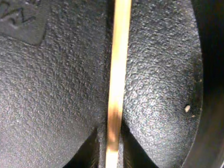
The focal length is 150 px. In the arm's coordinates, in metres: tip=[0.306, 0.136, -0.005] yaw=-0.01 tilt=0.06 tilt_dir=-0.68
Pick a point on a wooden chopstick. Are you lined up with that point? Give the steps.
Wooden chopstick: pixel (117, 70)
Spot straight below the gripper: (108, 139)
Offset right in the image ≈ 0.004 m
Offset up in the image ≈ 0.047 m
Image right, in the arm's axes = (cos(yaw), sin(yaw)) = (cos(-0.01), sin(-0.01)) = (1.000, -0.010)
Image up, in the arm's axes = (-sin(yaw), cos(yaw)) = (0.010, 1.000)
Move = offset right × image right + offset up × image up = 0.004 × (1.000, -0.010) + 0.047 × (0.010, 1.000) = (0.004, 0.047) m
Goal = tip + move = (0.306, 0.136) + (0.004, 0.047) = (0.310, 0.183) m
Length of the move = √(0.004² + 0.047²) = 0.047 m
Lined up (within 0.02 m)? 0.047 ≥ 0.02, so no
